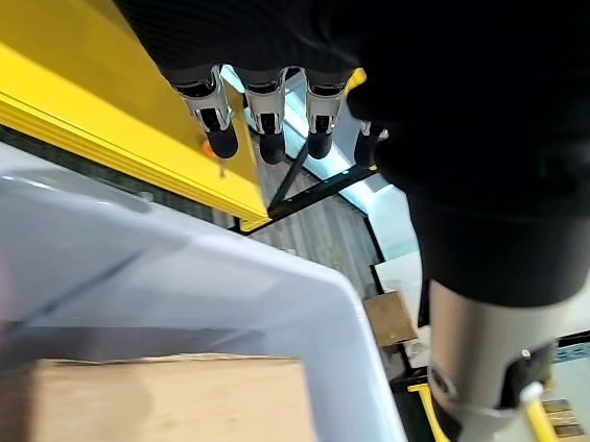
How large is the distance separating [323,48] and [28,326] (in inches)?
8.20

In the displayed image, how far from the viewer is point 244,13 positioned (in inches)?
2.62

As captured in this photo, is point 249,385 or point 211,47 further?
point 249,385

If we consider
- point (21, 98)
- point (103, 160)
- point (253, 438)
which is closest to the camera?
point (253, 438)

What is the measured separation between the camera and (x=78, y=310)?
0.18 metres

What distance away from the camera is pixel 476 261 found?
0.06m

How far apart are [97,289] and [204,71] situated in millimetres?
126

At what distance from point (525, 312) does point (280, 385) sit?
0.28 metres

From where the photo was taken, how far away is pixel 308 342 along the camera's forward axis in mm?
352

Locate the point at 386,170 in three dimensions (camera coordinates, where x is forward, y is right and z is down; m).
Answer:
(0.066, 0.018, -0.010)

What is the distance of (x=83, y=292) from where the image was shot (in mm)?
167

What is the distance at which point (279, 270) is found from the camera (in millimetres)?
233

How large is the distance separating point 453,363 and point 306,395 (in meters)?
0.29

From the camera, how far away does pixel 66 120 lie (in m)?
0.42

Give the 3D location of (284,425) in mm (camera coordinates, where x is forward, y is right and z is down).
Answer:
(284, -9, 181)

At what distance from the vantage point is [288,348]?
35.2 cm

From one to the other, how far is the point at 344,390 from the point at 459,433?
11.15 inches

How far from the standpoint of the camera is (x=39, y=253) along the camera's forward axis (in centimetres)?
13.3

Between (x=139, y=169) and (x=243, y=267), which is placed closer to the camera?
(x=243, y=267)

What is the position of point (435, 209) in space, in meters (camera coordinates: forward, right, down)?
(0.061, 0.026, -0.002)

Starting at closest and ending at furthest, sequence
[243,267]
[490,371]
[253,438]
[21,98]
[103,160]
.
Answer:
[490,371]
[243,267]
[253,438]
[21,98]
[103,160]

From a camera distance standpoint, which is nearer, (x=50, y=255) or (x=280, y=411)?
(x=50, y=255)

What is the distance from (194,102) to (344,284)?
0.24 meters
